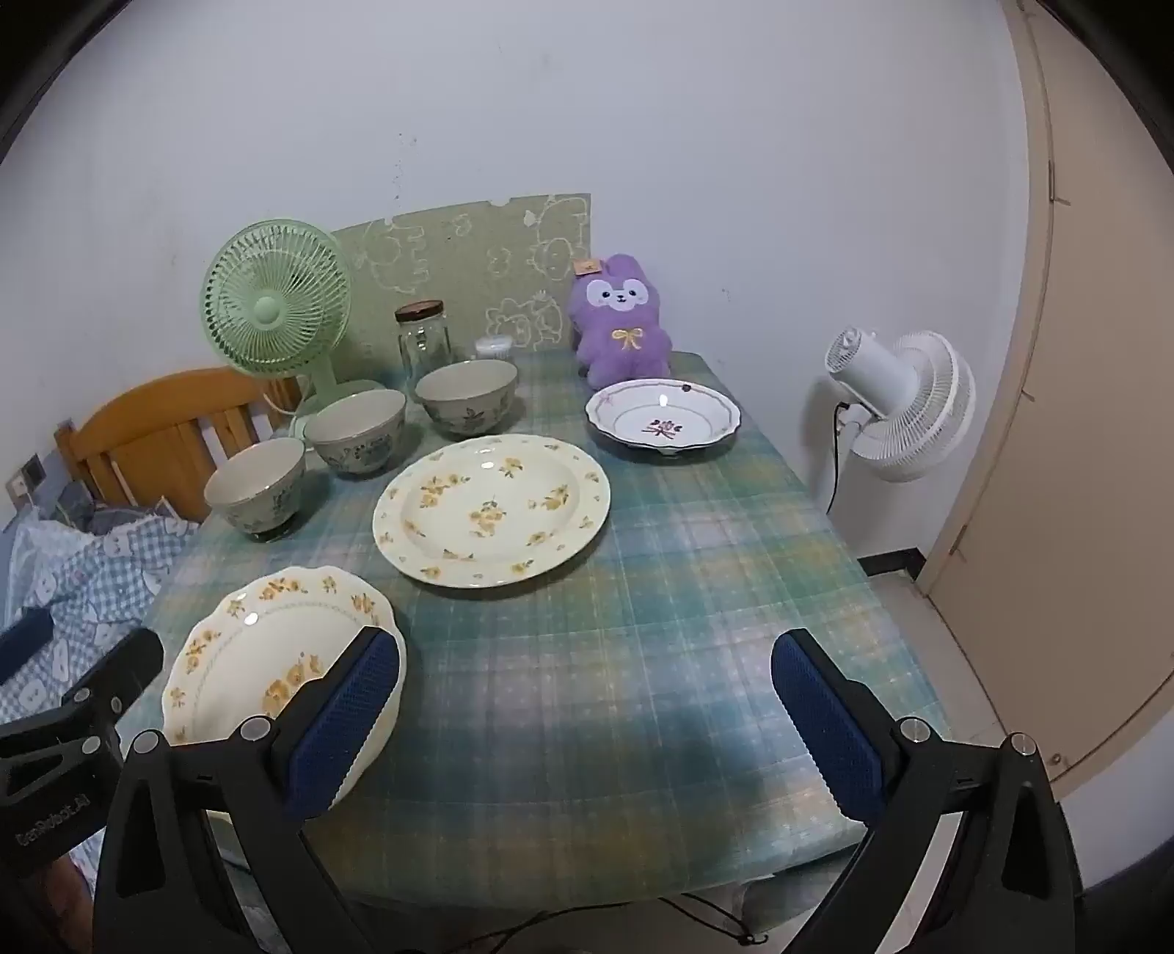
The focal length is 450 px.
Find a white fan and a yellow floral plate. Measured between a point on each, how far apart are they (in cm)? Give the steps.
White fan: pixel (915, 389), depth ~ 58.8 cm
Yellow floral plate: pixel (486, 511), depth ~ 40.9 cm
Gap in the image plane ~ 67.0 cm
Depth gap = 58.8 - 40.9 = 17.9 cm
Distance = sqrt(gap in the image plane**2 + depth gap**2) = sqrt(67.0**2 + 17.9**2) = 69.3 cm
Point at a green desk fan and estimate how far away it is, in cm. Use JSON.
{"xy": [275, 299], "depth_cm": 40.4}
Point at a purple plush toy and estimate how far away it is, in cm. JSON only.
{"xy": [613, 306], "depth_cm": 59.4}
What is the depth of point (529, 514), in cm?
40.1
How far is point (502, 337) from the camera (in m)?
0.621
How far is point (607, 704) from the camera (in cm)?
26.1
